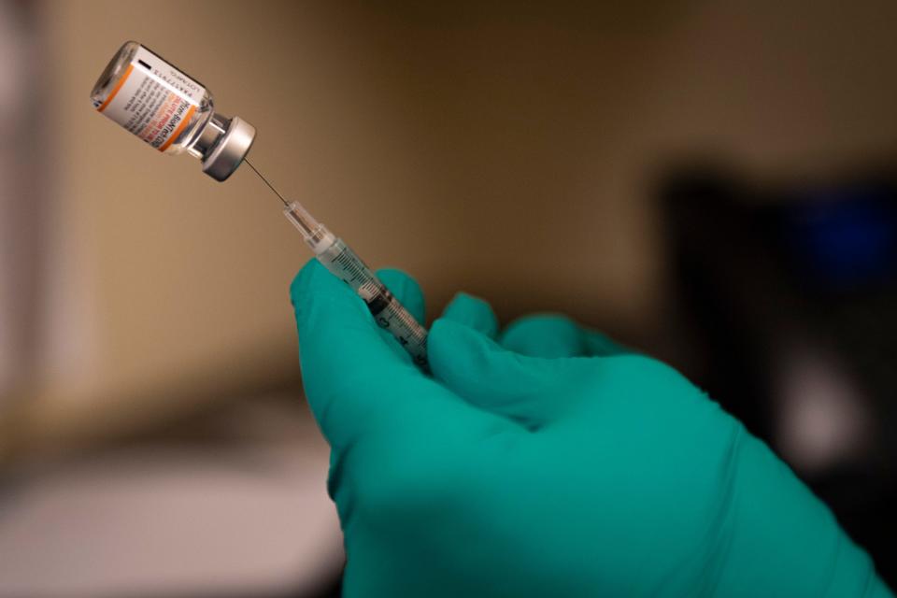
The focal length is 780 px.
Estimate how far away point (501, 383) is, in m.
0.174
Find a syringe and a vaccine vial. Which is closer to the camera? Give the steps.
Syringe: pixel (357, 277), depth ≈ 18.3 cm
Vaccine vial: pixel (169, 110), depth ≈ 15.8 cm
Compare the depths: 15.8 < 18.3
Closer to the camera: vaccine vial
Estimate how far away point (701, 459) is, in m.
0.157
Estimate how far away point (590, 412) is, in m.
0.162
